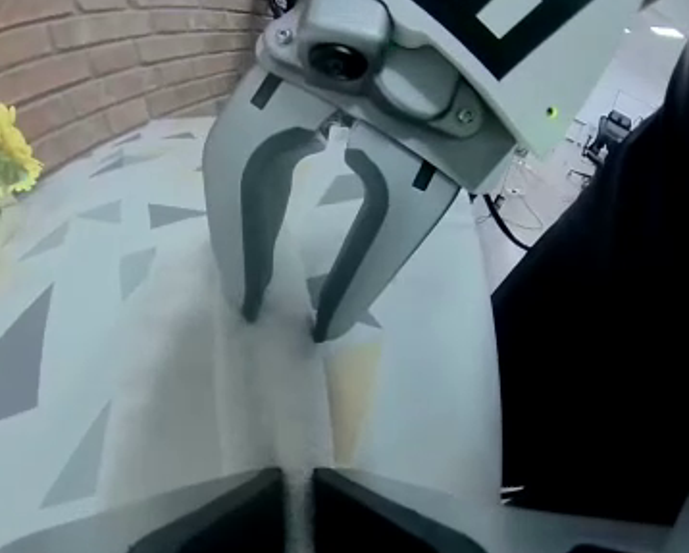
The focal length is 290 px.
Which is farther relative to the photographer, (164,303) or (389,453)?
(164,303)

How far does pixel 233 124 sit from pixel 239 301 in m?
0.081

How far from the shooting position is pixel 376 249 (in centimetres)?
12.7

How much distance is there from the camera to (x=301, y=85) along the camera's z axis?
10.1cm

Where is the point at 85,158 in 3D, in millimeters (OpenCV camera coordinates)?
(-422, -222, 370)

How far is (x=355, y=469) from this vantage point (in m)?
0.113

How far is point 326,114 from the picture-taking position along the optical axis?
0.107 metres

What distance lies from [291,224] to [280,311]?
0.104 metres

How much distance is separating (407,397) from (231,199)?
12.9 cm

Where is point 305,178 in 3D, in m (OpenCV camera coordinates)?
(-0.042, -0.112, 0.326)

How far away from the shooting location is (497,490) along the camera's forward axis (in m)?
0.113

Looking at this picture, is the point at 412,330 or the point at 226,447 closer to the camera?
the point at 226,447

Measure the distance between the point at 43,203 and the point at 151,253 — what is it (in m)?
0.257

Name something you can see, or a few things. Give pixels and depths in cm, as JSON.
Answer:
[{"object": "towel", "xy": [264, 395], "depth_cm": 13.0}]

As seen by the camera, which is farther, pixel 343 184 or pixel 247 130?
pixel 343 184

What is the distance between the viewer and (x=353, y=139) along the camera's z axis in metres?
0.111

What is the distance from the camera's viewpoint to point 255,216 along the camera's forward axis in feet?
0.413

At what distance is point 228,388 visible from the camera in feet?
0.433
